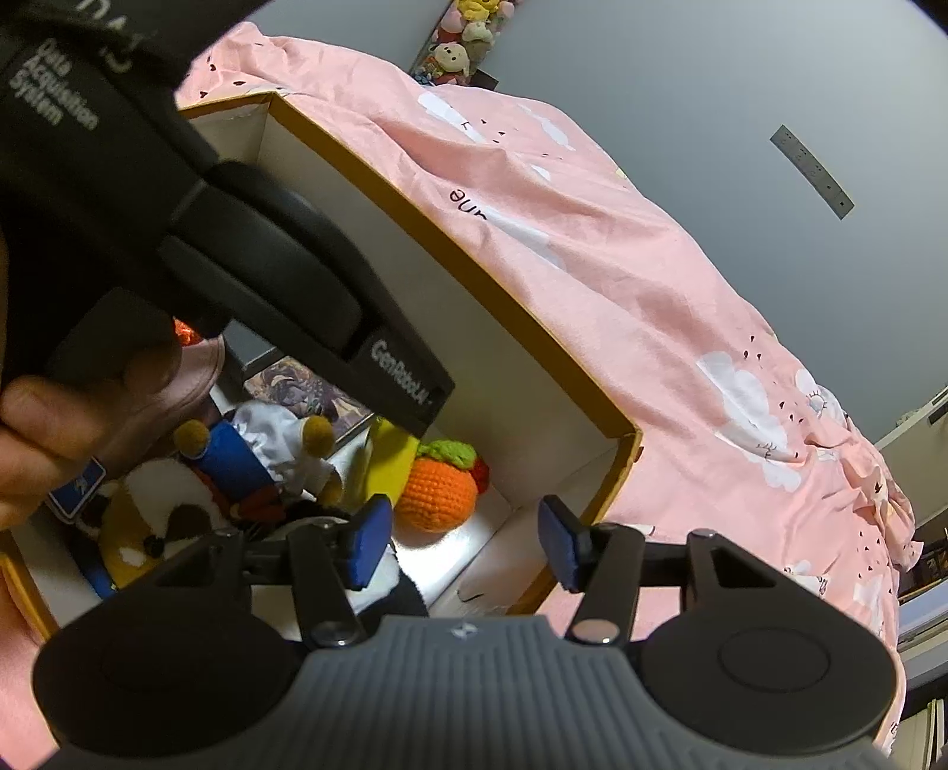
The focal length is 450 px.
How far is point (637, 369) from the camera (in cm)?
37.3
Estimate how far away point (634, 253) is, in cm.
45.0
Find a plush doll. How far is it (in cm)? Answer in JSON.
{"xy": [258, 461], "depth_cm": 16.4}
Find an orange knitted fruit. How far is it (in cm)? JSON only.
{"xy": [439, 496], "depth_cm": 21.1}
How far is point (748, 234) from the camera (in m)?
1.400
